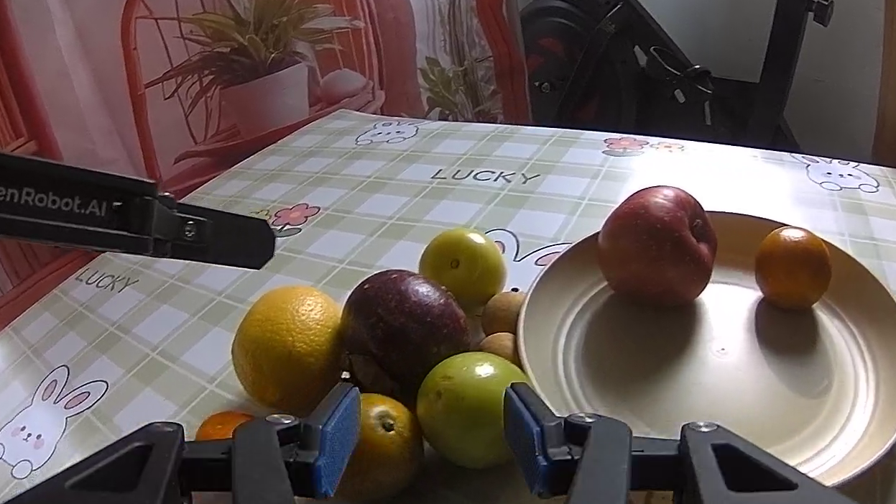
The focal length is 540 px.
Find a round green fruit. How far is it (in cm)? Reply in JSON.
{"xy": [468, 407], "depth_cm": 19.0}
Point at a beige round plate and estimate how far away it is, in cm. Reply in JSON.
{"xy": [827, 421], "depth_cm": 17.7}
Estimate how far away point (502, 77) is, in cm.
121.4
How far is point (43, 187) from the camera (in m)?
0.101
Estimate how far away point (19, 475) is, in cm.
23.3
